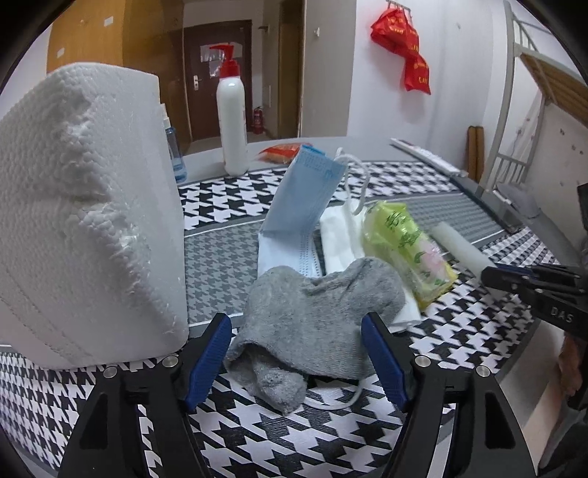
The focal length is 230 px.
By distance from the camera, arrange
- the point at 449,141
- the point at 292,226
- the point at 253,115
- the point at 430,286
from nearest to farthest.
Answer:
the point at 430,286 < the point at 292,226 < the point at 449,141 < the point at 253,115

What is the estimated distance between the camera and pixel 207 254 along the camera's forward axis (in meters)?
0.193

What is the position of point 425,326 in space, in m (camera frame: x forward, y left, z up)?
(0.143, -0.097, -0.053)

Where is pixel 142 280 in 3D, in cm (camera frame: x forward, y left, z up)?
(8.2, 6.7, -1.1)

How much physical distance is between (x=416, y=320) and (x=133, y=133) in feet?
0.657

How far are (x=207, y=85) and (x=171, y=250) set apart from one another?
377.1 centimetres

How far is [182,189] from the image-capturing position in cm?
28.7

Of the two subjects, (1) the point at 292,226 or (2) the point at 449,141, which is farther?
(2) the point at 449,141

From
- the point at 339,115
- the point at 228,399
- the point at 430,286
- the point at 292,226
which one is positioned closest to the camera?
the point at 228,399

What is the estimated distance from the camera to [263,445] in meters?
0.089

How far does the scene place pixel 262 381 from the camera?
0.335 feet

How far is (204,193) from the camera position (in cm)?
27.5

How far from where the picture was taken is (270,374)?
10.3cm

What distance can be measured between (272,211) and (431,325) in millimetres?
156

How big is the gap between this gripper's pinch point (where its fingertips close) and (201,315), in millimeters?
70

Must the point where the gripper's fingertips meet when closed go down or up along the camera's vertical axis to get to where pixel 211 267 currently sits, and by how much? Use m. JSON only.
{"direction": "up", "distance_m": 0.025}

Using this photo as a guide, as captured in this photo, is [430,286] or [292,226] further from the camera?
[292,226]

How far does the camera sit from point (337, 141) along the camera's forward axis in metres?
0.456

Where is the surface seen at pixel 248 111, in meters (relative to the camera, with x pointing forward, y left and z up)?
(3.088, 0.763, 2.345)

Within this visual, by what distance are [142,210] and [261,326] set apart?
0.084 metres

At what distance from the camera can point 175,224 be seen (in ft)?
0.565

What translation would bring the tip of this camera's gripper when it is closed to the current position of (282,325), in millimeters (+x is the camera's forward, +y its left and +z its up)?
(-17, 7, -1)

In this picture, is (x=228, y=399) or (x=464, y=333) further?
(x=464, y=333)

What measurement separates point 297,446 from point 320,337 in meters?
0.065

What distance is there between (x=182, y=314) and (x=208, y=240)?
9.3cm

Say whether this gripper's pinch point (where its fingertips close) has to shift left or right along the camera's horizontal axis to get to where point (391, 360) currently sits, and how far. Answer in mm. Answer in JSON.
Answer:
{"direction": "right", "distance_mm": 37}

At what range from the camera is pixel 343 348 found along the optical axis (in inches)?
4.38
